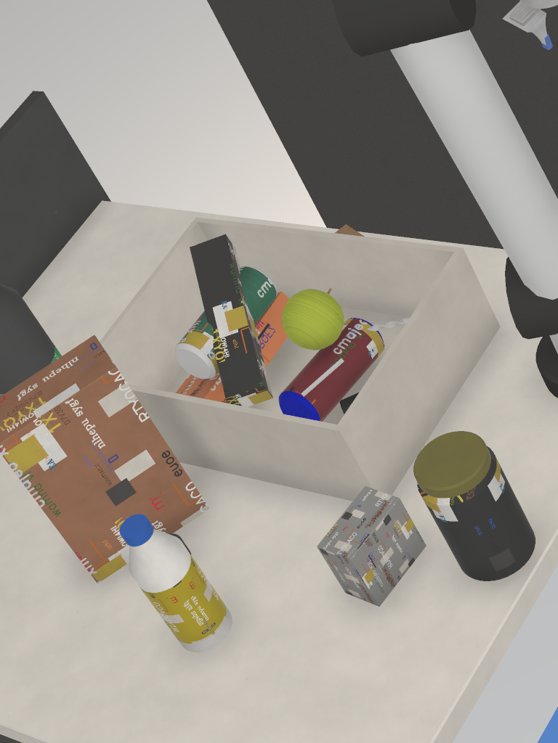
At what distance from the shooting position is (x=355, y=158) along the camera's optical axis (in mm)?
2842

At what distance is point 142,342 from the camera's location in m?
2.23

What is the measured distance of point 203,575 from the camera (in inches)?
76.17

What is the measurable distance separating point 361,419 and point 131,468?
25.7 cm

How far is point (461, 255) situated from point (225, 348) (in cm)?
27.3

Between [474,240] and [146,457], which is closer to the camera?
[146,457]

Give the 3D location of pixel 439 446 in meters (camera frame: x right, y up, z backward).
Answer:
(0.150, -0.070, -1.820)

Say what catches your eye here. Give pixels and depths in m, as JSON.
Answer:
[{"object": "bottle", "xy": [175, 585], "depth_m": 1.896}]

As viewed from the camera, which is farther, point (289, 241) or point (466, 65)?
point (289, 241)

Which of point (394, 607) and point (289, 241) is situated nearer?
point (394, 607)

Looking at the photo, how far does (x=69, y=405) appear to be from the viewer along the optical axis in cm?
196.3

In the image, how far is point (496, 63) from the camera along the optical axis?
2.51 m

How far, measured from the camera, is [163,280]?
7.367 feet

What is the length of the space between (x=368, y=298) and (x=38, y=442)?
442 millimetres

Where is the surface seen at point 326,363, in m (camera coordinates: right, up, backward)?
(0.051, 0.008, -2.083)

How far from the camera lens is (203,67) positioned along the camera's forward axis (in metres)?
4.29

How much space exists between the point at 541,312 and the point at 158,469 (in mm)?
437

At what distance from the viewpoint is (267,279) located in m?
2.16
